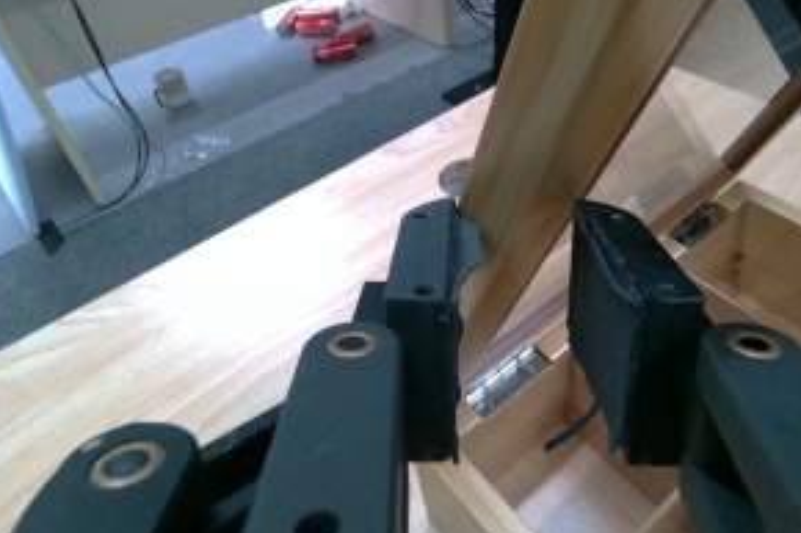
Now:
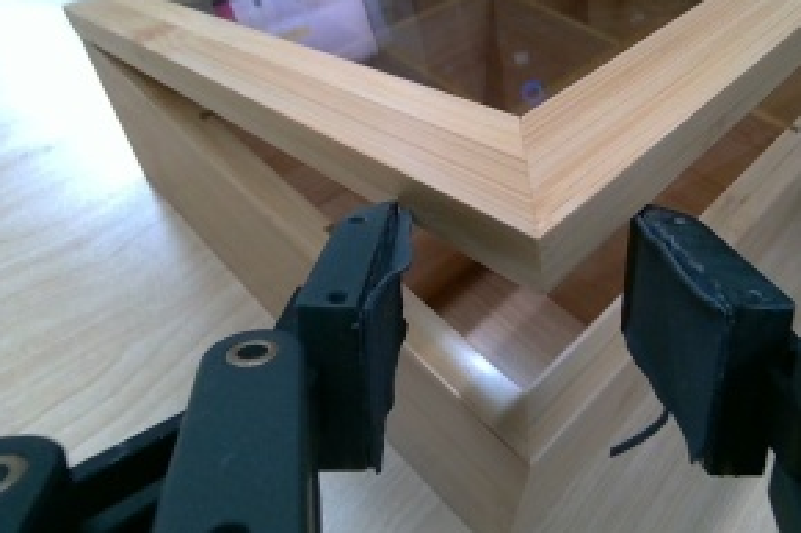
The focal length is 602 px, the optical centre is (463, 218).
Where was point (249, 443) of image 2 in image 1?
on the gripper
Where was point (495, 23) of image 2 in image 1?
out of view
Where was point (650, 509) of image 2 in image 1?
out of view
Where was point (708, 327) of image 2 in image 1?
on the gripper
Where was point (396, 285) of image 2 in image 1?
on the gripper
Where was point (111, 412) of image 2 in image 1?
out of view
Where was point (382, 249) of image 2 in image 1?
on the gripper
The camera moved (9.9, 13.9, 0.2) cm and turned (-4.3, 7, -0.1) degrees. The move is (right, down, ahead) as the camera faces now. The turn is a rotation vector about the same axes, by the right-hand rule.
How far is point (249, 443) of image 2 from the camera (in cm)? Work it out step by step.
In image 1: it moves with the camera, so can't triangulate
Depth by eye ≈ 5.5 cm
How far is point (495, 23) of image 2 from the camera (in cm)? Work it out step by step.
In image 1: out of view, so can't triangulate
Depth by eye ≈ 27.3 cm
